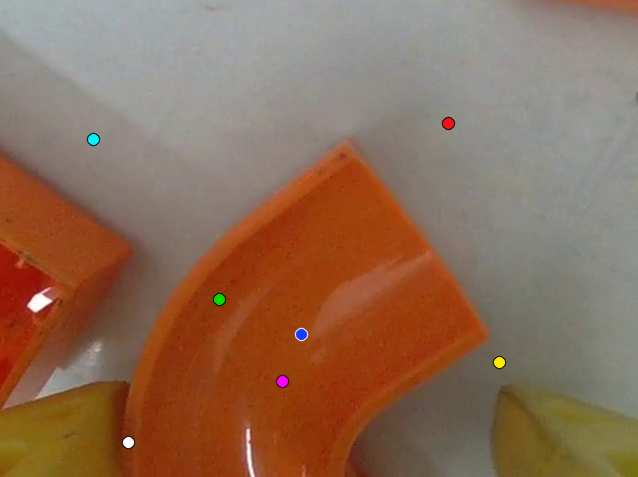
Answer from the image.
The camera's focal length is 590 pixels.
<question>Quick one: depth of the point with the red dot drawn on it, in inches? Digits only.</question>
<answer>3.5</answer>
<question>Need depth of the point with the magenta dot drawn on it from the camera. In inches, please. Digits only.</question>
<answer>3.2</answer>
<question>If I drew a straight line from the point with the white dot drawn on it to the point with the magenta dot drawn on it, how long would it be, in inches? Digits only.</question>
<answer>0.9</answer>
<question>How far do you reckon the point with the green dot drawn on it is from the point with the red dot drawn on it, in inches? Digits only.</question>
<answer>1.7</answer>
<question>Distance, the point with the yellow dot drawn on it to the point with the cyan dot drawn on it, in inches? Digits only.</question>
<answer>2.9</answer>
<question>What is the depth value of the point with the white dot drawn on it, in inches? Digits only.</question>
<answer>3.3</answer>
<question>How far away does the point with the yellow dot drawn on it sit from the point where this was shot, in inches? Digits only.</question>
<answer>3.8</answer>
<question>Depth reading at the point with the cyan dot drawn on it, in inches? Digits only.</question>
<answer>3.7</answer>
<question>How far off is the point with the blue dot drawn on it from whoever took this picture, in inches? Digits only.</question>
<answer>3.2</answer>
